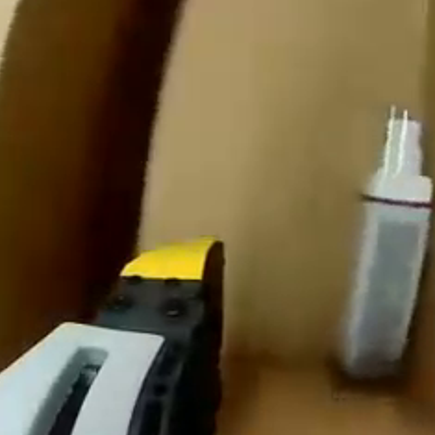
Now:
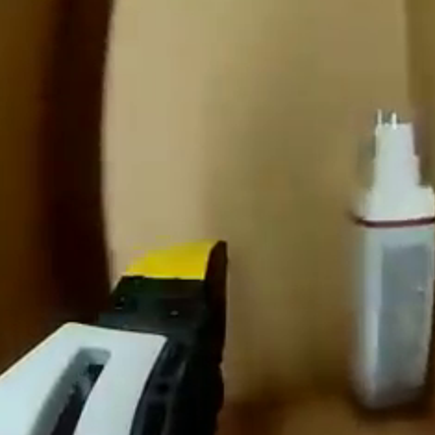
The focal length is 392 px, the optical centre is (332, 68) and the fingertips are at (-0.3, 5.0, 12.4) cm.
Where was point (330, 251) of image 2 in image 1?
[336, 226]
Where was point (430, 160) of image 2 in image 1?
[431, 156]
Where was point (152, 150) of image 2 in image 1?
[201, 123]
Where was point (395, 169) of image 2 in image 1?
[401, 158]
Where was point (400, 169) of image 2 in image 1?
[405, 158]
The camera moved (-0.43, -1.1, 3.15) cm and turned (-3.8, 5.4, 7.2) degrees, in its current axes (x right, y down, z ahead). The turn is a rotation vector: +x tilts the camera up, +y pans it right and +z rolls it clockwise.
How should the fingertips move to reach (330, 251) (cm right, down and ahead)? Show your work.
Match in image 1: (336, 226)
Lens distortion: too large to triangulate
Estimated depth ≈ 14.3 cm
Right of the camera ≈ -0.1 cm
Down from the camera ≈ 7.2 cm
Offset = (right, down, depth) − fingertips = (-0.1, 7.2, 14.3) − (-0.3, 5.0, 12.4) = (0.2, 2.2, 1.9) cm
Between the fingers? no
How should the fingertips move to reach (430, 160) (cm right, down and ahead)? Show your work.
Match in image 1: (431, 156)
Lens distortion: small
With the camera's turn undone = (431, 156) rotated by (3.8, -5.4, -7.2) degrees = (400, 117)
Shift in y = 117 − 160 = -43 px
Pixels from centre = 117 − 68 = 49 px
Depth = (focal length × move down − pixels from centre × move ahead) / shift = (392 × (-1.1) − 49 × 3.15) / (-43) = (-431.2 − 154.35) / (-43) = -585.55 / (-43) = 13.6 cm
Right of the camera = (x − centre x) × depth / focal length = (430 − 332) × 13.6 / 392 = 3.4 cm
Down from the camera = (y − centre y) × depth / focal length = (160 − 68) × 13.6 / 392 = 3.2 cm
Offset = (right, down, depth) − fingertips = (3.4, 3.2, 13.6) − (-0.3, 5.0, 12.4) = (3.7, -1.8, 1.2) cm
Between the fingers? maybe
